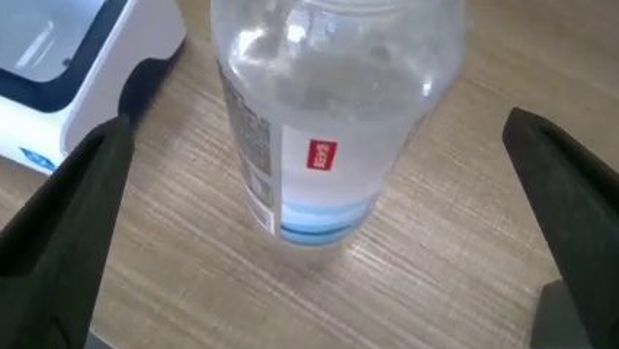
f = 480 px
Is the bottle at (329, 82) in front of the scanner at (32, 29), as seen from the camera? Yes
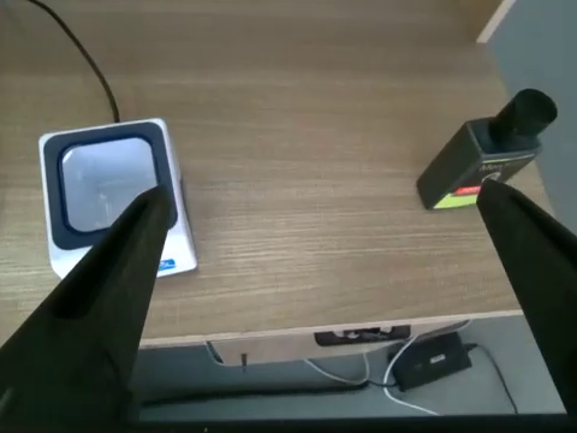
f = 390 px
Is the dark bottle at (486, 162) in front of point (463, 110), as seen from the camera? Yes
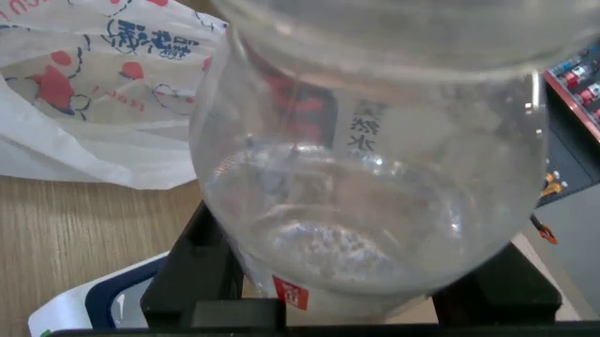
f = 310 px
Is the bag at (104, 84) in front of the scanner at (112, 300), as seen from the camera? No
